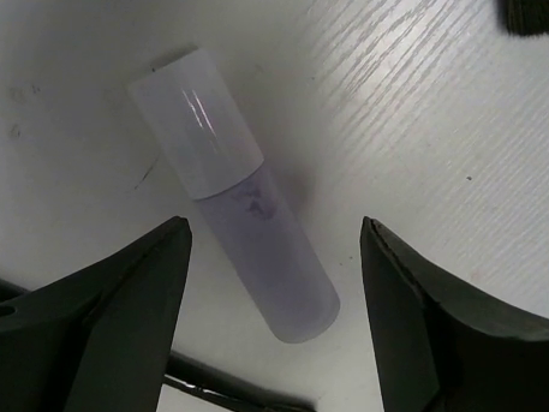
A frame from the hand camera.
**Question:** How far back from the lens is the bottle located at 188,106? (Unit: cm) Tell me briefly.
**Answer:** Depth: 17.8cm.

**Question:** the bottle located at 188,106, width
(Unit: cm) Tell me briefly.
**Answer:** 3.0cm, roughly.

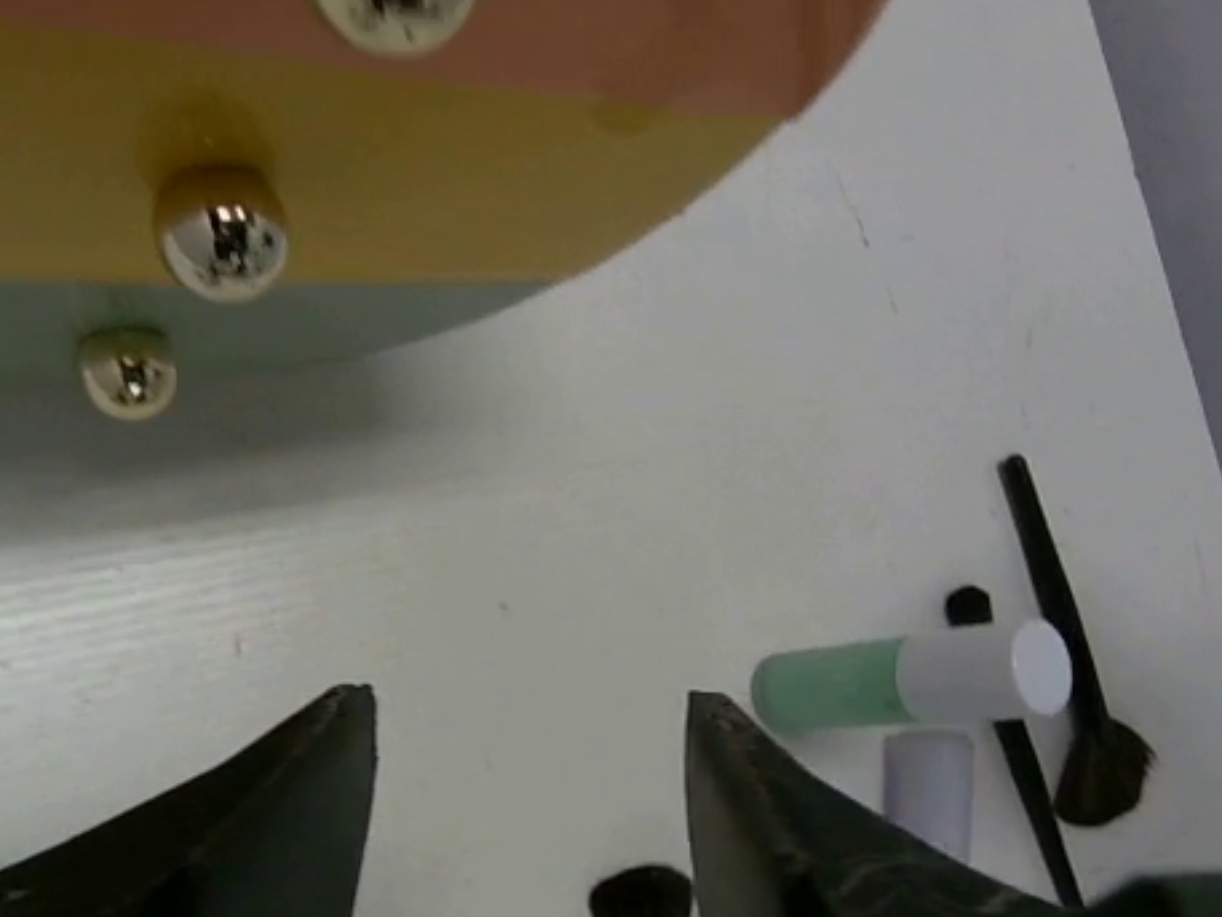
**Question:** How far back from the lens is the knob located at 217,212? (Unit: cm) Tell me briefly.
**Answer:** Depth: 17.4cm.

**Question:** the knob located at 217,212, width
(Unit: cm) Tell me briefly.
**Answer:** 2.1cm, roughly.

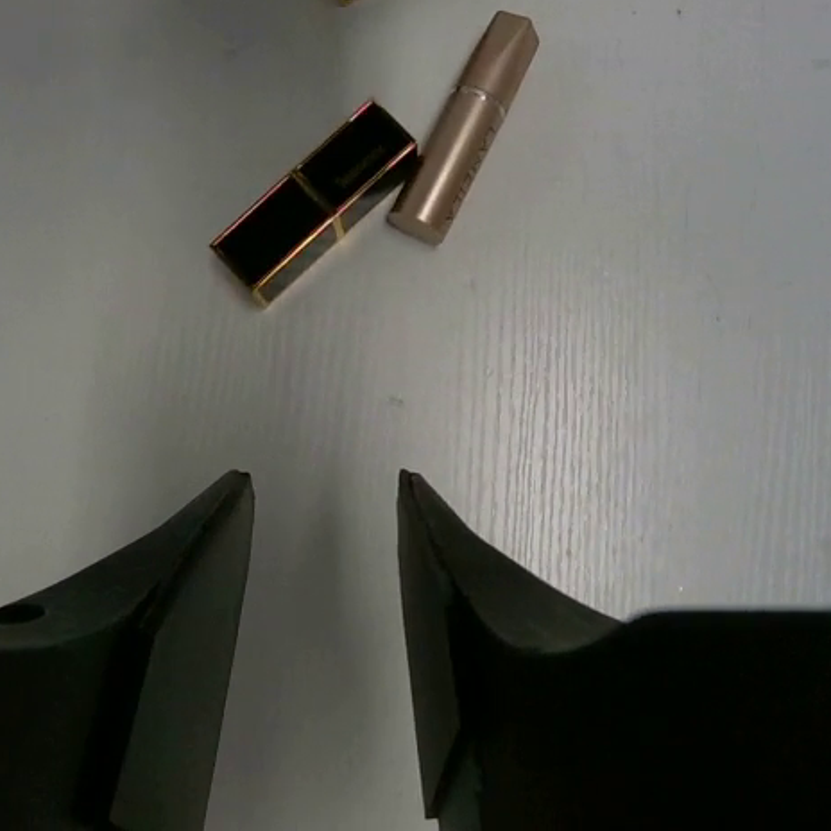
**Question:** How far back from the lens is the rose-gold lipstick located at 479,106? (Unit: cm) Tell me briefly.
**Answer:** Depth: 23.1cm.

**Question:** the rose-gold lipstick located at 479,106, width
(Unit: cm) Tell me briefly.
**Answer:** 1.9cm, roughly.

